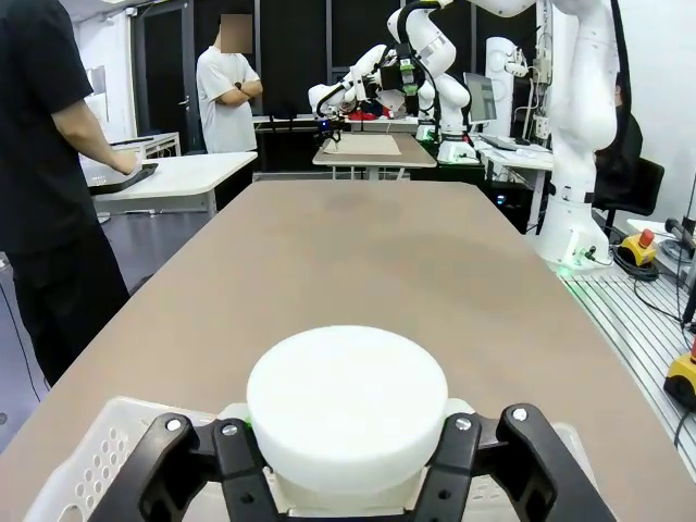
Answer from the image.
<question>How far is it from the surface at (432, 263) over to the surface at (408, 407) in centimeters? Round it. Format: JSON</question>
<answer>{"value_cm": 49}</answer>
<question>Less than 15 cm between the lens and the surface at (47, 468)? Format: JSON</question>
<answer>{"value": false}</answer>
<question>Which of the two, the surface at (408, 407) or the surface at (554, 27), is further from the camera? Format: JSON</question>
<answer>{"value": "surface at (554, 27)"}</answer>
<question>The cap located at (346, 396) is how far from the camera in centimeters? Round it. Format: JSON</question>
<answer>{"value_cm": 9}</answer>
<question>Camera-to-surface at (432, 263) range in centimeters? Round it. Format: JSON</question>
<answer>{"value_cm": 56}</answer>
